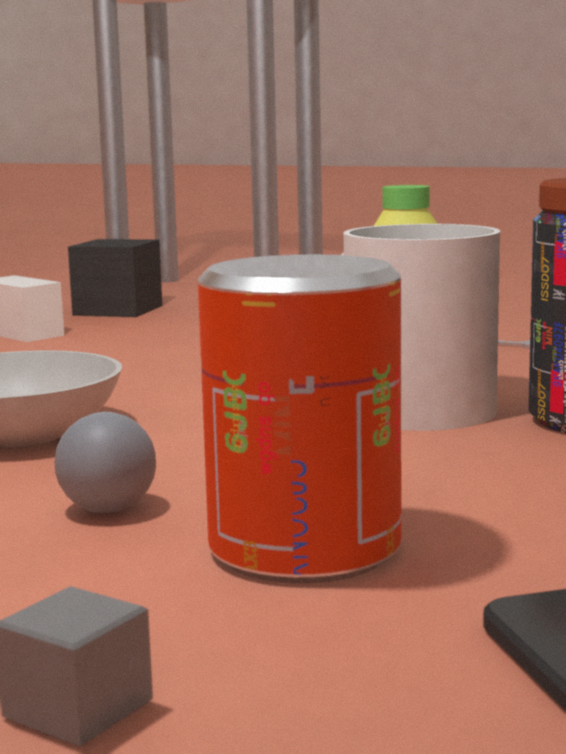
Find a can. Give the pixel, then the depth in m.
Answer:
[302,414], 0.397 m

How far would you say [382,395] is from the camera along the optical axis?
0.409 m

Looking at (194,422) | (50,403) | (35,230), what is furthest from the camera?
(35,230)

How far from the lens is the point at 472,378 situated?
1.997ft

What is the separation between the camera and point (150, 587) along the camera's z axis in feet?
1.358

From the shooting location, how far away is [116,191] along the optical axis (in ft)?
3.583

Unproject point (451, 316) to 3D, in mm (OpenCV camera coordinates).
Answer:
(87, -31, 596)

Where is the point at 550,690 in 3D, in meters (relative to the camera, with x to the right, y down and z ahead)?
(0.076, 0.089, 0.328)

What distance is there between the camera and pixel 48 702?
313mm

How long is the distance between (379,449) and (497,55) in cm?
299.6

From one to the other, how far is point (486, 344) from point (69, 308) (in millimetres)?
508

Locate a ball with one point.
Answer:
(105, 462)

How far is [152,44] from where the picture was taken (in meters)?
1.119

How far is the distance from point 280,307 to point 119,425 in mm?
121

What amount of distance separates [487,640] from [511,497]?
0.467ft

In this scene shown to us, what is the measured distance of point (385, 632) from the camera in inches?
14.75

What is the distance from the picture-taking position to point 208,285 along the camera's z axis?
1.331 feet

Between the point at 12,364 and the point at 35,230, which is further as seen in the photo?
the point at 35,230
